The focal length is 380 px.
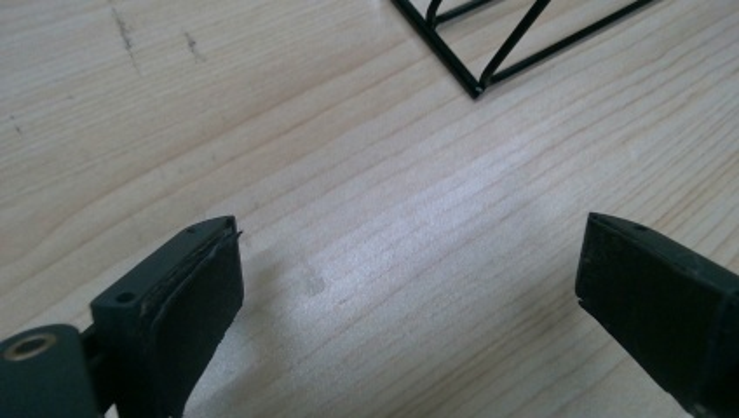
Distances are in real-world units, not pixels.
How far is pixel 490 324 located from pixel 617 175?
66mm

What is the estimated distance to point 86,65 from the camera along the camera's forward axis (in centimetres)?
13.7

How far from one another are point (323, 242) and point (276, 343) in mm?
32

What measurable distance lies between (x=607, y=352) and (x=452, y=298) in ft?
0.14

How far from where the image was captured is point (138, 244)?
0.377ft

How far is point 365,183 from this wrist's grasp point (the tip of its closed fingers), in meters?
0.02

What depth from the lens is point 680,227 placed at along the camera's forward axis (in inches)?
4.55

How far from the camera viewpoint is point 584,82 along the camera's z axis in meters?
0.14

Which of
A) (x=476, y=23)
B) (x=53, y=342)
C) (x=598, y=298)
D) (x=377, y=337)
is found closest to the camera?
(x=53, y=342)

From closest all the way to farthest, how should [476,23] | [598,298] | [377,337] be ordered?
[598,298], [377,337], [476,23]

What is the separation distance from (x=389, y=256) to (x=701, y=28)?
0.489 ft

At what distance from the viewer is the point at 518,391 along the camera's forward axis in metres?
0.10

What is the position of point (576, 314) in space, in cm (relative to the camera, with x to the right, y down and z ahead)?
(5.9, 3.0, 10.7)

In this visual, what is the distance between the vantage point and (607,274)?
81 mm

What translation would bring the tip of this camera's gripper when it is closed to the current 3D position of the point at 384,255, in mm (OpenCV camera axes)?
(-6, 8, 2)

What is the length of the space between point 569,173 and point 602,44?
5.8 centimetres

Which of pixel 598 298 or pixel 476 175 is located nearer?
pixel 598 298

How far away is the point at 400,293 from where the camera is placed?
11.0cm

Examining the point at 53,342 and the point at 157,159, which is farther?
the point at 157,159

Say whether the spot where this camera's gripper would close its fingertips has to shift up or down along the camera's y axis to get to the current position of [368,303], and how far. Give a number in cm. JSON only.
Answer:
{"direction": "down", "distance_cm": 2.1}

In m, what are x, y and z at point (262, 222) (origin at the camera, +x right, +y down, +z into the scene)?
(-0.033, 0.004, 0.118)

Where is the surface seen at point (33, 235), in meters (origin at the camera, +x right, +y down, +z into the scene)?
(-0.103, 0.009, 0.115)

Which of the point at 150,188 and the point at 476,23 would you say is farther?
the point at 476,23

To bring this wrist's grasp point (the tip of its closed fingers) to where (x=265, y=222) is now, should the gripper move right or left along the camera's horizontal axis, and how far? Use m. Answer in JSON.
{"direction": "left", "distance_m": 0.043}

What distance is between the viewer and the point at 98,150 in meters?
0.12

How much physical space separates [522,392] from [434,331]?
0.03 m

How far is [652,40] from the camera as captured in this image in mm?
141
